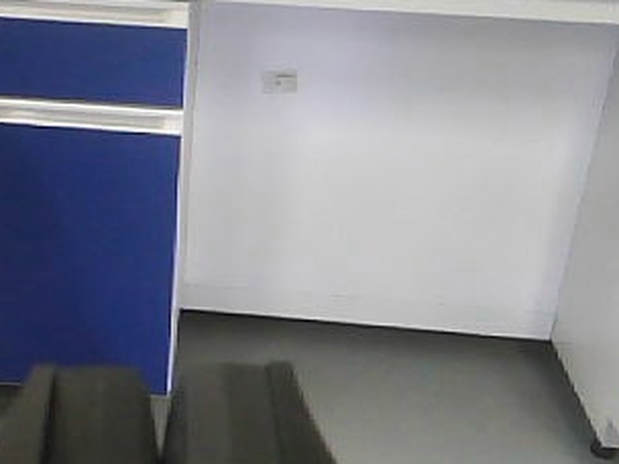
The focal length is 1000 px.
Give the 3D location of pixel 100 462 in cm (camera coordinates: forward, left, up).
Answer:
(9.0, 1.9, -2.1)

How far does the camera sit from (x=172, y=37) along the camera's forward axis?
4.012ft

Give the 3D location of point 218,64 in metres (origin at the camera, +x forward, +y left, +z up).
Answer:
(1.605, 0.146, 0.272)

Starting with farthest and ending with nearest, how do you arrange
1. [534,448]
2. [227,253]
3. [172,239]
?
[227,253], [534,448], [172,239]

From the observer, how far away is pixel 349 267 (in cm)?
177.6

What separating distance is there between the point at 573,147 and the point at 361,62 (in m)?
0.370

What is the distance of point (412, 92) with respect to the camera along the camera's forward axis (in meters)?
1.642

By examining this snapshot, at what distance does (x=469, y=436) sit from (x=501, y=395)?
13.5cm

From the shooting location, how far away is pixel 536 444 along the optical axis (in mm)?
1617

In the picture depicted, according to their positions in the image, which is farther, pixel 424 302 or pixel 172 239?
pixel 424 302

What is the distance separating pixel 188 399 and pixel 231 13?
152.0cm

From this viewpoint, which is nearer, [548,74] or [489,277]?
[548,74]

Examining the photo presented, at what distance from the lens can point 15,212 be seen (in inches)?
51.81

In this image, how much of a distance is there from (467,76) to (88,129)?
654 millimetres

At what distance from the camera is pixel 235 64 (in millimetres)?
1606

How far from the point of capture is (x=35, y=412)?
0.313 ft

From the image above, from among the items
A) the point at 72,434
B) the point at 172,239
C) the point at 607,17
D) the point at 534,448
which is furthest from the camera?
the point at 534,448

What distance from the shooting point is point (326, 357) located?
176.0 centimetres

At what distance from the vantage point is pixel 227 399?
97mm

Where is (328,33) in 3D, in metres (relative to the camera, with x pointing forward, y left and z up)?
(1.595, -0.030, 0.315)

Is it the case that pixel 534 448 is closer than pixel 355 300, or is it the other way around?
pixel 534 448

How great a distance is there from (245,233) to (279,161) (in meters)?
0.146

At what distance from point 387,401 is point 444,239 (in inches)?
11.65
